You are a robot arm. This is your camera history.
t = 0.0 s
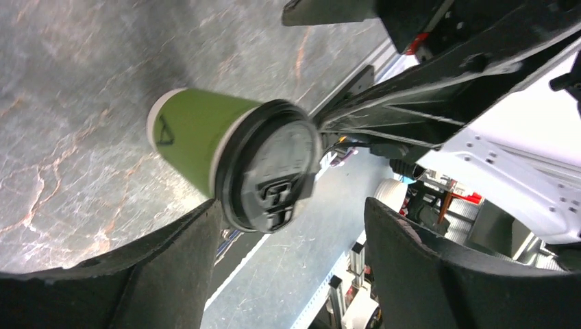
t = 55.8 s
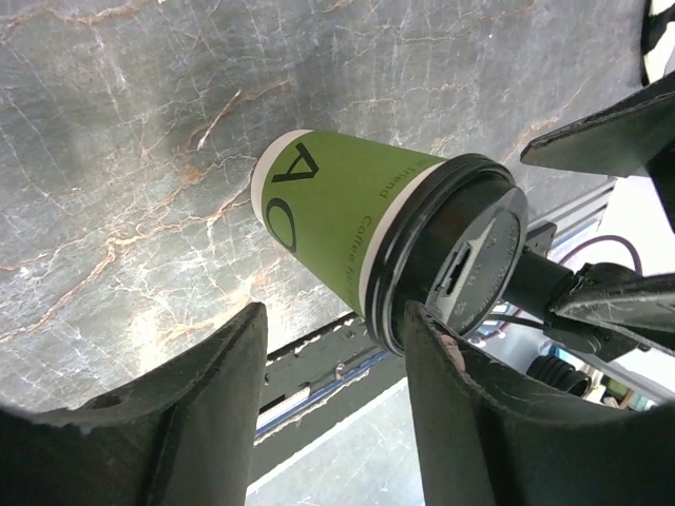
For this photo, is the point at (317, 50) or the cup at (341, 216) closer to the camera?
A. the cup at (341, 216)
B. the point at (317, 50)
A
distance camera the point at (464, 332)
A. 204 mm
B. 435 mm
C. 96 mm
A
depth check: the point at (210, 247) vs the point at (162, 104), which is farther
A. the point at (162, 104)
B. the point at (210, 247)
B
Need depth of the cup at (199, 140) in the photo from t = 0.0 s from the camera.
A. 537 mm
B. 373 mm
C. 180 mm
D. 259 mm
C
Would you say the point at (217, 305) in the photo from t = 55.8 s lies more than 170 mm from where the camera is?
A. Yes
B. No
A
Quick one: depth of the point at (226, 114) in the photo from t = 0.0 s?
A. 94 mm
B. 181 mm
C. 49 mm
B
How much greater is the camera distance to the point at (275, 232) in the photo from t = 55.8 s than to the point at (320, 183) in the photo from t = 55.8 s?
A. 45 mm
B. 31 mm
B
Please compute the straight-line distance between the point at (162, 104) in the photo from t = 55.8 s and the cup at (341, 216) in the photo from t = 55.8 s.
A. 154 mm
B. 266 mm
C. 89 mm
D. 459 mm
C
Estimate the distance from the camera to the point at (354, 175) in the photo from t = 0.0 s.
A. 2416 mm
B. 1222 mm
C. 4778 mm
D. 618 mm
D
